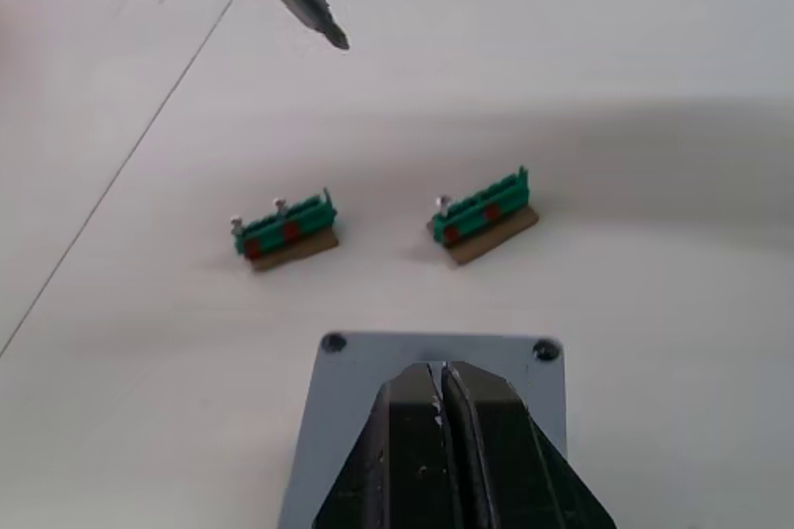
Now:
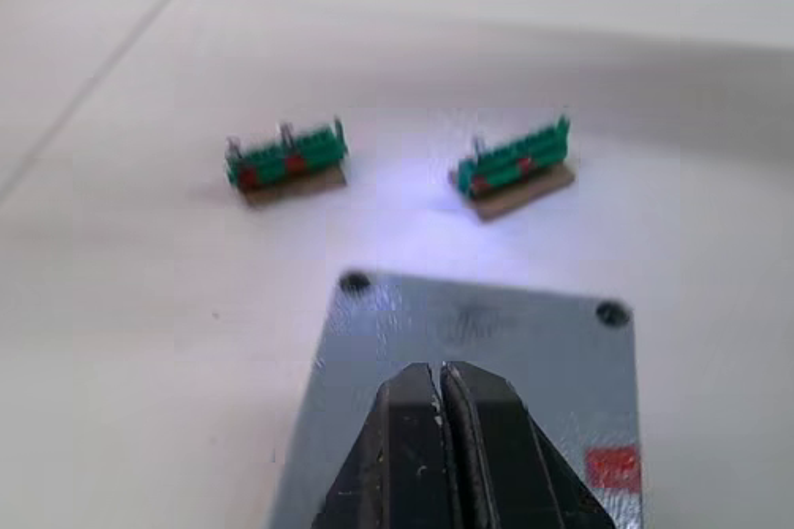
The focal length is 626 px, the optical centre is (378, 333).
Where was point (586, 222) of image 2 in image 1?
[547, 259]
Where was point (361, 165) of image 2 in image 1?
[350, 225]
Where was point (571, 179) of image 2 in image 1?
[535, 220]
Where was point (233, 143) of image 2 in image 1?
[236, 222]
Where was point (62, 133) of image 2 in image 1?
[92, 221]
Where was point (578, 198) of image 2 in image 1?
[539, 239]
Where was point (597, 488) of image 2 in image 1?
hidden
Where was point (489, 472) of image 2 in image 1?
on the gripper
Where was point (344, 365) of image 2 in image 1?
[324, 406]
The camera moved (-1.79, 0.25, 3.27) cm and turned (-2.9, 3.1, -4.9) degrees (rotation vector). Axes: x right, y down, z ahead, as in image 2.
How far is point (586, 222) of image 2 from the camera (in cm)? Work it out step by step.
Match in image 1: (547, 259)
Lens distortion: small
Corrected for the turn = (547, 259) rotated by (2.9, -3.1, 4.9) degrees = (519, 241)
Parallax in x = 519 - 586 = -67 px
Pixels from centre = 519 - 378 = 141 px
Depth = (focal length * move right - pixels from centre * move ahead) / parallax = (626 * (-1.79) - 141 * 3.27) / (-67) = (-1120.54 - 461.07) / (-67) = -1581.61 / (-67) = 23.6 cm
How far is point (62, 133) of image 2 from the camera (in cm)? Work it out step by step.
Match in image 1: (92, 221)
Lens distortion: small
Corrected for the turn = (92, 221) rotated by (2.9, -3.1, 4.9) degrees = (59, 158)
Parallax in y = 158 - 133 = 25 px
Pixels from centre = 158 - 333 = -175 px
Depth = (focal length * move down - pixels from centre * move ahead) / parallax = (626 * 0.25 - (-175) * 3.27) / 25 = (156.5 - (-572.25)) / 25 = 728.75 / 25 = 29.1 cm
